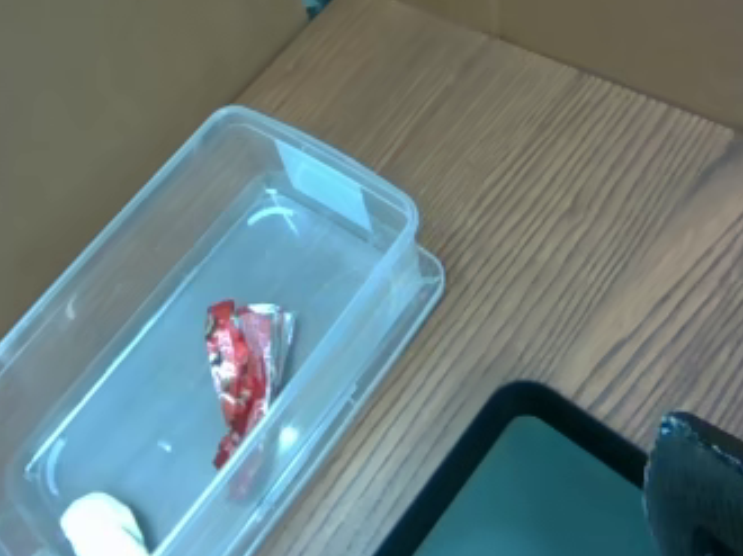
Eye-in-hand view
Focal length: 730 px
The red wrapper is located 43 centimeters from the end effector's fingertips.
